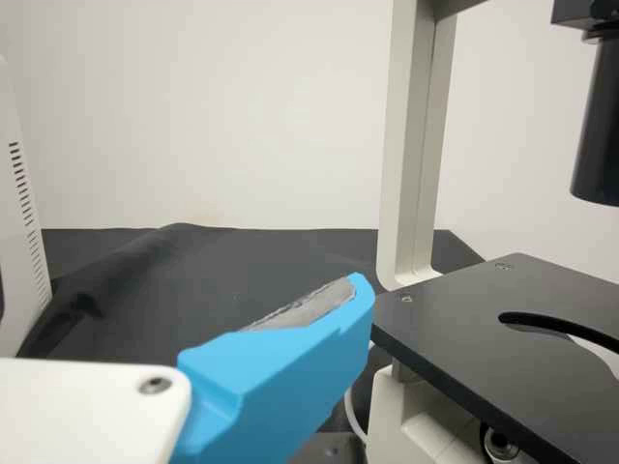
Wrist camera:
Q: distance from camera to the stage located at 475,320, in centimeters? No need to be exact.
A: about 27 centimeters
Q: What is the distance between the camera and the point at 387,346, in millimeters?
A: about 255 millimeters
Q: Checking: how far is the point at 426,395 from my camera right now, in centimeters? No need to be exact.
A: about 33 centimeters
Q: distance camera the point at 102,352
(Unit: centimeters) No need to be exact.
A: about 59 centimeters
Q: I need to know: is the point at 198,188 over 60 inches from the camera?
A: no
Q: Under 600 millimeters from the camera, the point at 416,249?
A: yes
